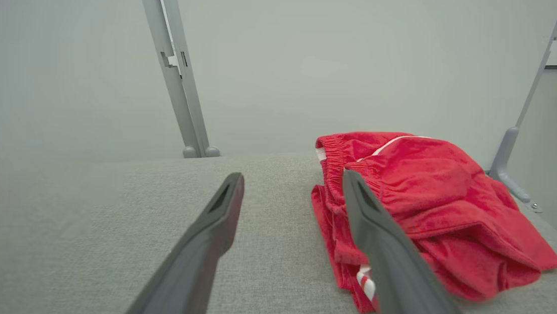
Q1. How far is the spot at pixel (90,213) beyond the gathered waistband seen at (331,152) as seen from the camera?
A. 0.088 m
B. 0.048 m
C. 0.286 m
D. 0.158 m
A1. B. 0.048 m

Q2. How far are the spot at pixel (151,191) and the gathered waistband seen at (331,152) from each other?
A. 0.168 m
B. 0.354 m
C. 0.244 m
A2. C. 0.244 m

Q3. Tell me the distance from the viewpoint to the spot at pixel (151,191).
A. 0.588 m
B. 0.188 m
C. 0.333 m
D. 1.040 m
A3. C. 0.333 m

Q4. What is the depth separation between the spot at pixel (417,240) and the spot at pixel (82,3), the farther of the two?
A. 0.541 m
B. 0.384 m
C. 0.273 m
D. 0.194 m
A4. B. 0.384 m

Q5. Check which of the spot at pixel (57,279) and the spot at pixel (45,61) is farther from the camera.
A. the spot at pixel (57,279)
B. the spot at pixel (45,61)
A5. B. the spot at pixel (45,61)

Q6. From this vantage point, how far off is the spot at pixel (223,112)?
A. 0.404 m
B. 0.687 m
C. 0.237 m
A6. B. 0.687 m

Q7. How distant is the spot at pixel (223,112) from the spot at pixel (82,3)?
A. 0.405 m
B. 1.744 m
C. 0.840 m
D. 0.195 m
A7. A. 0.405 m

